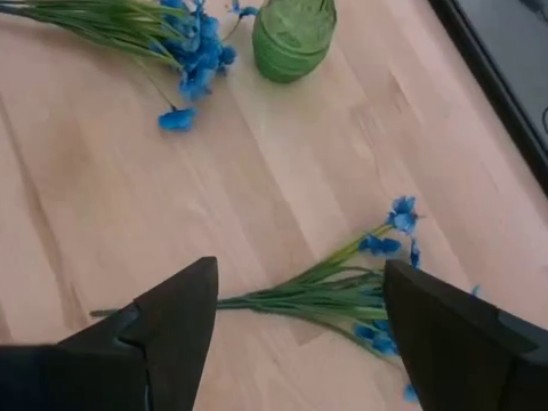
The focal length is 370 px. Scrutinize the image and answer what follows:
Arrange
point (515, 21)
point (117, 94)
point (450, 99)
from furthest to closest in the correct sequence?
point (515, 21) > point (450, 99) > point (117, 94)

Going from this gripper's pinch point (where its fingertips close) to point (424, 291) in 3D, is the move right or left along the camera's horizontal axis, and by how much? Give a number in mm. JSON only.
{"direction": "right", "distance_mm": 25}

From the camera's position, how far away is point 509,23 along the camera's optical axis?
1897 mm

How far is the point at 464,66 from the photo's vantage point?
1.501 ft

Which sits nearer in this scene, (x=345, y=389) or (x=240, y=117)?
(x=345, y=389)

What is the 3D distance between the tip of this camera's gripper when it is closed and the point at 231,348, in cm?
21.2

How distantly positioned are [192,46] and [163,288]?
27.2 centimetres

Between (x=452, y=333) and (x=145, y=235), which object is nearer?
(x=452, y=333)

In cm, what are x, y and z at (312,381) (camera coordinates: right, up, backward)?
(3.2, -14.6, -30.3)

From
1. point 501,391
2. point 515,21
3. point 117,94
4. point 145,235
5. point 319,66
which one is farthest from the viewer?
point 515,21

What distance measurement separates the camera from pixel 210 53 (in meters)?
0.303

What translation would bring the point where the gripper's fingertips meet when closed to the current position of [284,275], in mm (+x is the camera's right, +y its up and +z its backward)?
(0, -42, -213)

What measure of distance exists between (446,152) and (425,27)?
0.168 m

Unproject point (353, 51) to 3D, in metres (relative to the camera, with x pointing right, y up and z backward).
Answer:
(0.089, 0.173, -0.416)

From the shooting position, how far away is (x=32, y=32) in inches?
12.72

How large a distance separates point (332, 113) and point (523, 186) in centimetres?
24.4

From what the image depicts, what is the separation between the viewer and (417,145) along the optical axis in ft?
1.319

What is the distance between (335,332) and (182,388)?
0.264 meters

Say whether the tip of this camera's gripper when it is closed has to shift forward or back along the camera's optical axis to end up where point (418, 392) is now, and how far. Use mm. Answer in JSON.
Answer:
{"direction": "back", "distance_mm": 22}

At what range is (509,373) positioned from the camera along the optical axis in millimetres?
59

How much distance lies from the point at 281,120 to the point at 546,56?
7.171 ft

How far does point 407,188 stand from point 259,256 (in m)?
0.173

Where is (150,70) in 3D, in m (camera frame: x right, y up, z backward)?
(-0.116, 0.126, -0.343)

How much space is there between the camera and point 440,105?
0.428 meters

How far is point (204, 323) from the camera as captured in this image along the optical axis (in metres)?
0.089

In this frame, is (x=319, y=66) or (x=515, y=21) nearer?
(x=319, y=66)

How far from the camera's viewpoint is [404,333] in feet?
0.303
